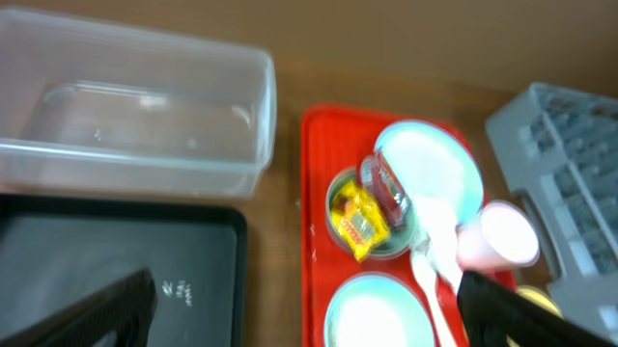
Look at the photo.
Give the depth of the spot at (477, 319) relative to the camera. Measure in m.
The depth is 0.085 metres.
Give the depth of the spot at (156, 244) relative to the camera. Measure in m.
The depth is 0.356 metres.
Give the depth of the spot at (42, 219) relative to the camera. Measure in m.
The depth is 0.341 metres.
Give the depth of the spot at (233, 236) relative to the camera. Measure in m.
The depth is 0.383 metres.
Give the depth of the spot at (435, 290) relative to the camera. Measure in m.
The depth is 0.402 metres.
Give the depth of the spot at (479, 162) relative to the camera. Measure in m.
The depth is 0.560 metres.
